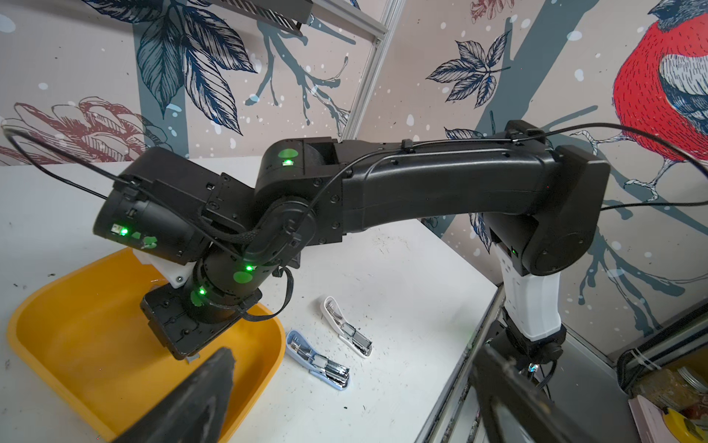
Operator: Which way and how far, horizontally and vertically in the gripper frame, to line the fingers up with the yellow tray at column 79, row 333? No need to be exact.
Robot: 12 inches left, 6 inches down
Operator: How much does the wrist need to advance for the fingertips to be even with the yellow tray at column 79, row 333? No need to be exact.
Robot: ~6 inches
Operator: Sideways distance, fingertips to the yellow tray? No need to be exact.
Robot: 12 inches left
